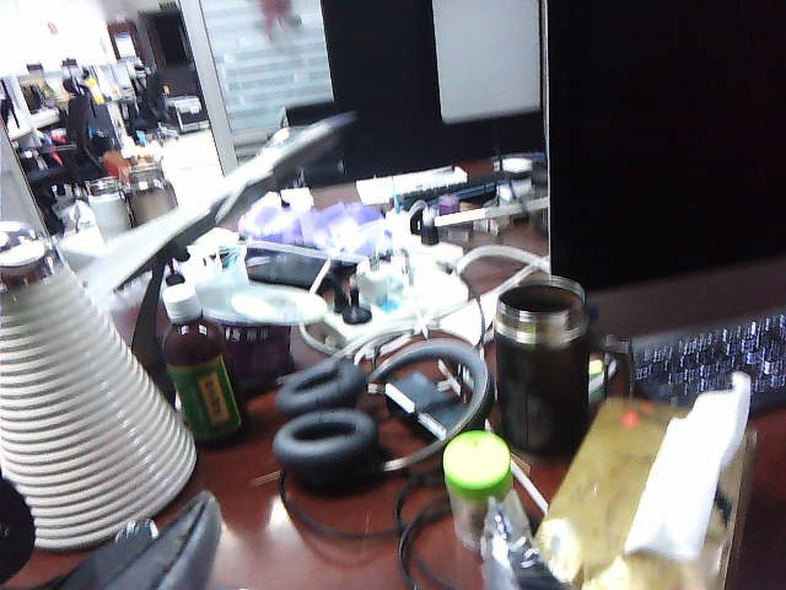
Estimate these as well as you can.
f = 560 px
If a left-to-right scan line sweeps across the photo, does it pass the gripper after or before the steel-topped thermos mug? Before
In the camera's view, would moving the gripper a little to the left bring it sideways nearer to the green-lidded jar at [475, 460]? No
Does a band rising from the image's bottom edge touch the steel-topped thermos mug before it touches the green-lidded jar? No
If this photo were rotated 180 degrees, would the steel-topped thermos mug end up right of centre? No
